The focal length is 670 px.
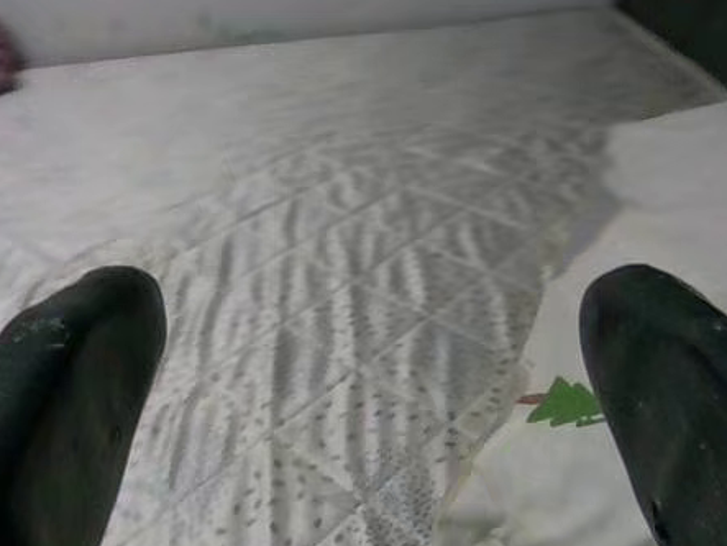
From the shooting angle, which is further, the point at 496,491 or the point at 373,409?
the point at 373,409

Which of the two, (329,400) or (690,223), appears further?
(329,400)

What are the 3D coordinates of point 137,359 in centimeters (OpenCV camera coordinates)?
(-3.2, 1.2, 9.3)

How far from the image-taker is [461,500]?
377 mm

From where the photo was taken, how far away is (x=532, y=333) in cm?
46.1

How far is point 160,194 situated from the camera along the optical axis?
2.861 feet

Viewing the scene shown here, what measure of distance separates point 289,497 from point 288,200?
0.430 metres

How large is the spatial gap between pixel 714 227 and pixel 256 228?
0.486m

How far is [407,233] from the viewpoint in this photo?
75.1cm

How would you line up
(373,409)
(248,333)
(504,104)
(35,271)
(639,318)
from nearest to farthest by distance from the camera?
(639,318)
(373,409)
(248,333)
(35,271)
(504,104)

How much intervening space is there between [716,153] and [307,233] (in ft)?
1.351

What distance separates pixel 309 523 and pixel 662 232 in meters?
0.316

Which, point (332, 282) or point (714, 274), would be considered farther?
point (332, 282)

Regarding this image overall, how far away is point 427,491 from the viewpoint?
1.576 ft

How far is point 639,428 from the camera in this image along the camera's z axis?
3.48 inches

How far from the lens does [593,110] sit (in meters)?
0.969

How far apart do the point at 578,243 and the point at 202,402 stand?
332mm

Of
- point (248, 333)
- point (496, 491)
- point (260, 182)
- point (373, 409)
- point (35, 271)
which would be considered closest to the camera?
point (496, 491)

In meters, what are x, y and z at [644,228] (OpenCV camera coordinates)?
(0.200, -0.032, 0.488)

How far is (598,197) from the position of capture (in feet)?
1.906

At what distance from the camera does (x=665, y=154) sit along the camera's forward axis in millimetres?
591

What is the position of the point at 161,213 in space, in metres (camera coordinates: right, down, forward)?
(-0.253, -0.074, 0.831)

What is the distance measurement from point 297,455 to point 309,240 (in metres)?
0.300
